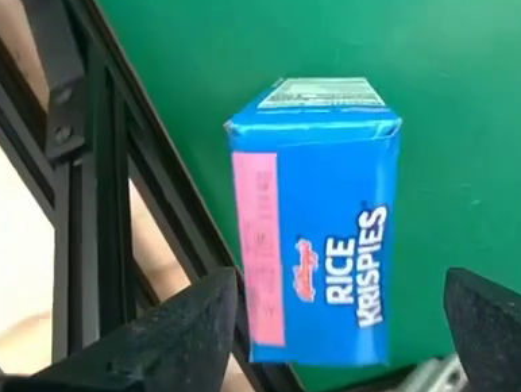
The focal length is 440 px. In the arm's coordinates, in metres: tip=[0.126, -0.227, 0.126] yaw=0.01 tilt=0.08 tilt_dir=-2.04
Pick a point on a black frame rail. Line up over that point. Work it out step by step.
Black frame rail: at (97, 165)
Going straight down, the gripper lands at: (340, 257)
Gap right in the image: about -0.097 m
Gap up in the image: about 0.007 m
Image right, in the arm's axes = (cos(yaw), sin(yaw)) = (cos(0.01), sin(0.01)) = (1.000, 0.010)
Image up, in the arm's axes = (-sin(yaw), cos(yaw)) = (-0.010, 1.000)
Move = gap right * image right + gap up * image up = -0.097 * (1.000, 0.010) + 0.007 * (-0.010, 1.000) = (-0.097, 0.006) m
Target = tip + move = (0.126, -0.227) + (-0.097, 0.006) = (0.029, -0.221) m
Length of the move = sqrt((-0.097)^2 + 0.006^2) = 0.097 m
Lined up to begin with (within 0.02 m)? 0.097 >= 0.02, so no
